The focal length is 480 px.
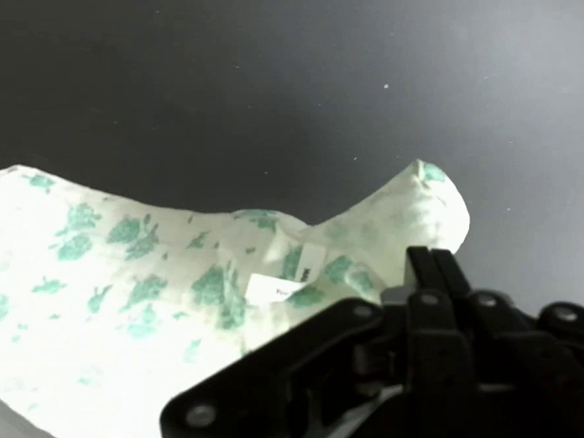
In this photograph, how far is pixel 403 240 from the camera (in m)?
0.183

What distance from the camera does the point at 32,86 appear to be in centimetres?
38.7

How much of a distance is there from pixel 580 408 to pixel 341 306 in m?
0.058

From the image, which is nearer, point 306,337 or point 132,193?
point 306,337

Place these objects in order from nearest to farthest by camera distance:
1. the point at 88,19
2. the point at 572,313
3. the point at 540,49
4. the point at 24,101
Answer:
1. the point at 572,313
2. the point at 540,49
3. the point at 88,19
4. the point at 24,101

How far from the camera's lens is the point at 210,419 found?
0.086 meters

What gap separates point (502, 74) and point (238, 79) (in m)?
0.198

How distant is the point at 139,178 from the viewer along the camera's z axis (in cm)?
40.5

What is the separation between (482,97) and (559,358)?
0.304m

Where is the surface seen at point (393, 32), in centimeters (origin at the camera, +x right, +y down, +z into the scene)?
(7.4, -13.5, 34.5)

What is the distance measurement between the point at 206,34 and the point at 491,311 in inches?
12.19

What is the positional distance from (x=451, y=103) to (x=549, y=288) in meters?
0.191

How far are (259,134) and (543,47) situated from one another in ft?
0.727

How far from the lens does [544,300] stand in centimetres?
41.0

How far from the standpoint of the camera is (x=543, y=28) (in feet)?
1.093

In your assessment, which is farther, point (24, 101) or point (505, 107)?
point (24, 101)

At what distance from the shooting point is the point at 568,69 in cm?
34.1

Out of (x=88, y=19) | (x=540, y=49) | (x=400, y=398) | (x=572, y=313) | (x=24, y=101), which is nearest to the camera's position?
(x=400, y=398)

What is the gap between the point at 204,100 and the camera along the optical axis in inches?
14.84

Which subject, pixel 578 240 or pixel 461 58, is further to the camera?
pixel 578 240

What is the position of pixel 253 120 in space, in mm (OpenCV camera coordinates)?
(-29, -76, 378)

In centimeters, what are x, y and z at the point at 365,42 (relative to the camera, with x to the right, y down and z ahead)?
(5.4, -12.9, 34.9)

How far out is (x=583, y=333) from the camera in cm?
10.6
